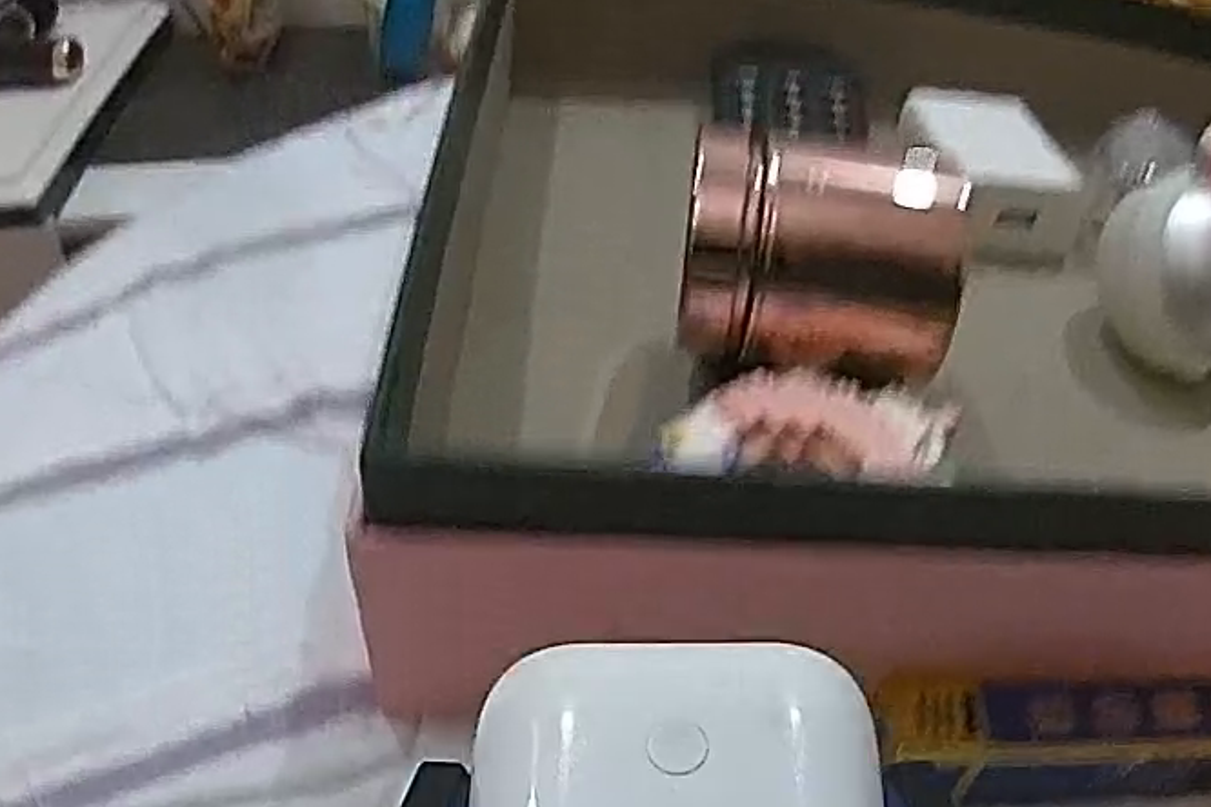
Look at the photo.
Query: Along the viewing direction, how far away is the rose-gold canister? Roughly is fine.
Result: 0.20 m.
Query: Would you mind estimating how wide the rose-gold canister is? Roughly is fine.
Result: I'd put it at 0.05 m.
